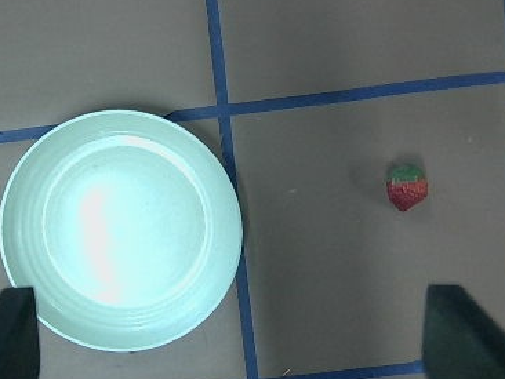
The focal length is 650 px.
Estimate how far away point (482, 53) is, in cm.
52.1
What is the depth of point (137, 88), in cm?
53.0
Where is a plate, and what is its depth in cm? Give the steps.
Pixel: (122, 221)
Endpoints: (120, 110), (120, 350)
Size in pixels = 350 - 110 = 240 px
True size: about 19.5 cm
Distance = focal length * true size / size in pixels = 650 * 19.5 / 240 = 52.8 cm
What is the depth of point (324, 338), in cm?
54.5
